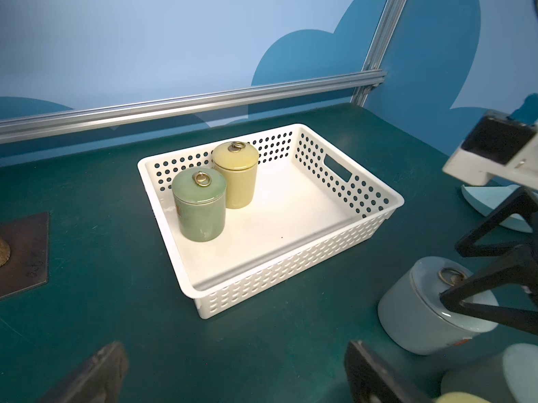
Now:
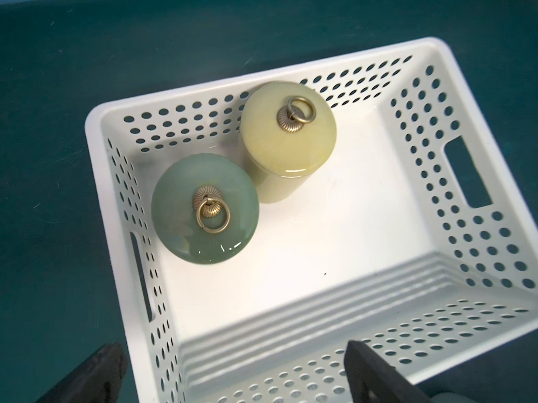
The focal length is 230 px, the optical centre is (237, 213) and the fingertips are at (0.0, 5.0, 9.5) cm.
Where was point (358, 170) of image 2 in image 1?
[288, 188]
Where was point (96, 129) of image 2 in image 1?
[143, 167]
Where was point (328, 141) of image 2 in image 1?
[254, 154]
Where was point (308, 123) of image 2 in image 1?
[242, 148]
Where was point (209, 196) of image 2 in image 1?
[200, 172]
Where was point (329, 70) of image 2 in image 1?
[251, 139]
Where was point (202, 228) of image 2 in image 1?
[198, 184]
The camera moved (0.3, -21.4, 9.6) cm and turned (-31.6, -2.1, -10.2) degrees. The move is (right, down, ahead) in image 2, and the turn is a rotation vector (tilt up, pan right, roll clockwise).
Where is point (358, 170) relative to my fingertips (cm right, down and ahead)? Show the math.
Same point in image 1: (288, 188)
Lens distortion: small
With the camera's turn undone = (288, 188) rotated by (31.6, 2.1, 10.2) degrees = (329, 49)
Parallax in y = 49 − 170 = -121 px
Pixels from centre = 49 − 213 = -164 px
Depth = (focal length × move down − pixels from centre × move ahead) ÷ parallax = (230 × (-21.4) − (-164) × 9.6) ÷ (-121) = (-4922 − (-1574.4)) ÷ (-121) = -3347.6 ÷ (-121) = 27.7 cm
Right of the camera ≈ 14.7 cm
Down from the camera ≈ -4.9 cm
From the fingertips = (right, down, depth) − fingertips = (14.7, -4.9, 27.7) − (0.0, 5.0, 9.5) = (14.7, -9.9, 18.2) cm
Would the fingertips close on that exact spot? no
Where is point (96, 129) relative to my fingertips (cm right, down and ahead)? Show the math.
Same point in image 1: (143, 167)
Lens distortion: small
With the camera's turn undone = (143, 167) rotated by (31.6, 2.1, 10.2) degrees = (148, -22)
Parallax in y = -22 − 129 = -151 px
Pixels from centre = -22 − 213 = -235 px
Depth = (focal length × move down − pixels from centre × move ahead) ÷ parallax = (230 × (-21.4) − (-235) × 9.6) ÷ (-151) = (-4922 − (-2256)) ÷ (-151) = -2666 ÷ (-151) = 17.7 cm
Right of the camera ≈ -10.9 cm
Down from the camera ≈ -6.1 cm
From the fingertips = (right, down, depth) − fingertips = (-10.9, -6.1, 17.7) − (0.0, 5.0, 9.5) = (-10.9, -11.1, 8.2) cm
Would the fingertips close on that exact spot? no
